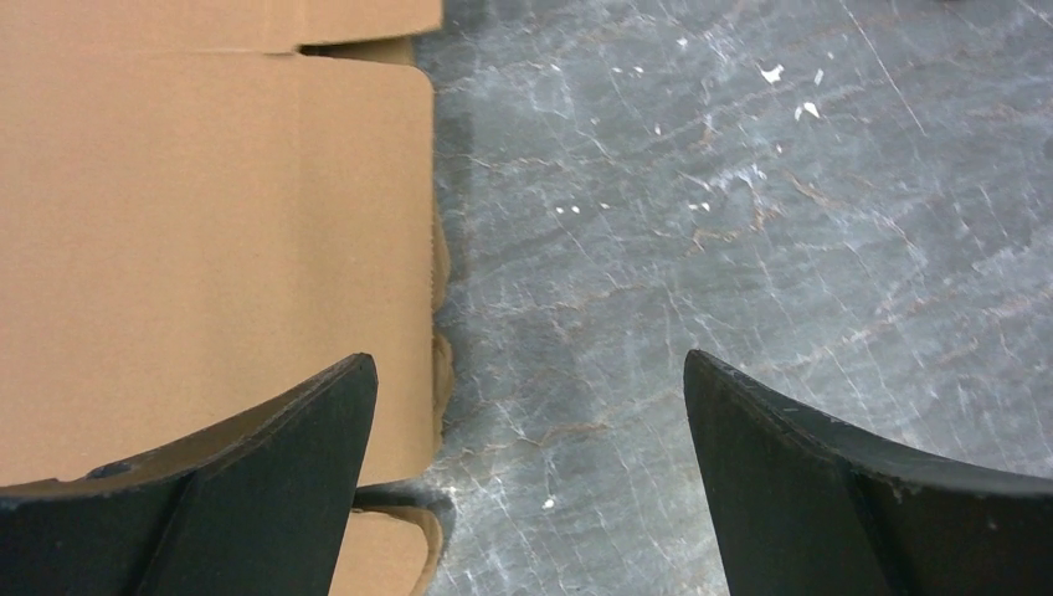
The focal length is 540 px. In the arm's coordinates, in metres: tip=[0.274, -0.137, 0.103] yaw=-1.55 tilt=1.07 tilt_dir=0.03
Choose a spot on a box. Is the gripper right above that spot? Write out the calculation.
Box: pixel (217, 222)
Going straight down, the gripper lands at: (533, 380)
Gap right in the picture: about -0.126 m
Gap up in the picture: about 0.062 m
Picture right, in the arm's axes = (cos(yaw), sin(yaw)) = (cos(-1.55), sin(-1.55)) = (0.021, -1.000)
Picture up, in the arm's axes = (-sin(yaw), cos(yaw)) = (1.000, 0.021)
Move = gap right * picture right + gap up * picture up = -0.126 * (0.021, -1.000) + 0.062 * (1.000, 0.021) = (0.059, 0.127) m
Goal = tip + move = (0.274, -0.137) + (0.059, 0.127) = (0.333, -0.010) m
Distance to move = sqrt(0.059^2 + 0.127^2) = 0.140 m
Lined up (within 0.02 m)? 0.140 >= 0.02, so no
